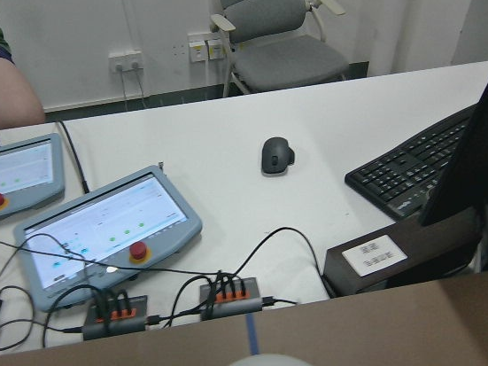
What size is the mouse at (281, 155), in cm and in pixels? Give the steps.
True size ≈ 7.4 cm
Endpoints: (261, 155), (294, 155)
Apparent size = 294 − 261 = 33 px
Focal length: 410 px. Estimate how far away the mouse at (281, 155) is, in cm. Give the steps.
Depth = focal length × true size / apparent size = 410 × 7.4 / 33 = 91.9 cm
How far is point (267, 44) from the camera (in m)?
2.017
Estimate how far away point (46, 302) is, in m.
0.639
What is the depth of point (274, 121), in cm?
99.6
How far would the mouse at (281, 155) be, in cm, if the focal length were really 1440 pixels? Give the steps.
Depth = focal length × true size / apparent size = 1440 × 7.4 / 33 = 322.9 cm
